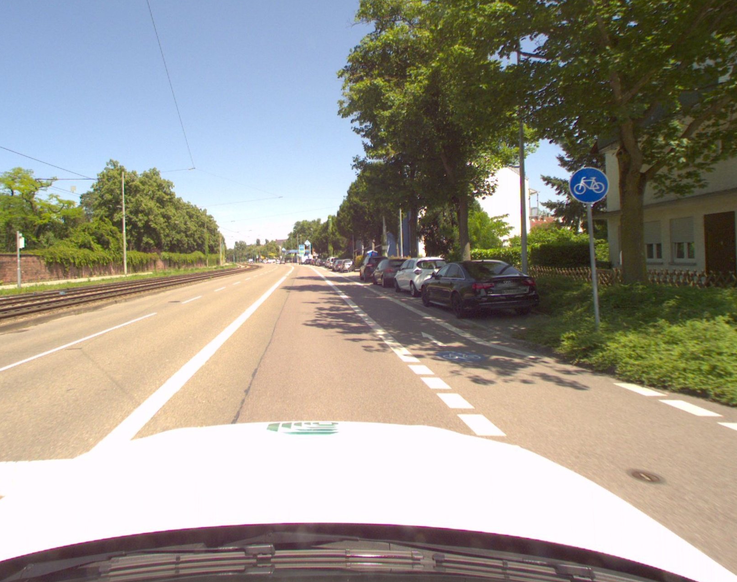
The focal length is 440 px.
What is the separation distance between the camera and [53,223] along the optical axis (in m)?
48.7

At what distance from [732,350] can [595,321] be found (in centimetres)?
304

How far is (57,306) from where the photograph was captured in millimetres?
16389

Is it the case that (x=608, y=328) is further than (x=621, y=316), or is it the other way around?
(x=621, y=316)

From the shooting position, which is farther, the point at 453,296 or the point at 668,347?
the point at 453,296

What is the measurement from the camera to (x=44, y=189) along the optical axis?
5494 cm

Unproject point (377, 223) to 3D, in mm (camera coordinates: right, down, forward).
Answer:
(798, -8385, 55199)

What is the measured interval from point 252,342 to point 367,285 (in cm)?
1886

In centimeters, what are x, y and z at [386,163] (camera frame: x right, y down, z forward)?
(104, -816, 2848)

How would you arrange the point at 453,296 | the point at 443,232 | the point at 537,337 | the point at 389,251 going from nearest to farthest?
1. the point at 537,337
2. the point at 453,296
3. the point at 443,232
4. the point at 389,251

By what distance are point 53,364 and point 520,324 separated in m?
8.67

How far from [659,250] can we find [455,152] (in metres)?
9.42

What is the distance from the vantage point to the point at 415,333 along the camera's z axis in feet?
31.7

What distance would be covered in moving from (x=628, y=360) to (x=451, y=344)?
9.20 ft

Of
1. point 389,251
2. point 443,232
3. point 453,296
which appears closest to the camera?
point 453,296

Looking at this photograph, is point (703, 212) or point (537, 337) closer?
point (537, 337)

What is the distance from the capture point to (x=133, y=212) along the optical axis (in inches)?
2338

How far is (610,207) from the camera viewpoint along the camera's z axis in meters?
23.7

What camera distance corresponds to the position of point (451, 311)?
13.5 m

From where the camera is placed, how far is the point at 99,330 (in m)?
9.87

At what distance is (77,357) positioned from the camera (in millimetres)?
6792

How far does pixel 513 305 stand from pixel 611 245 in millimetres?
15216

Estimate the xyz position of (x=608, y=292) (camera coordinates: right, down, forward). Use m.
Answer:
(4.83, -0.01, 10.10)
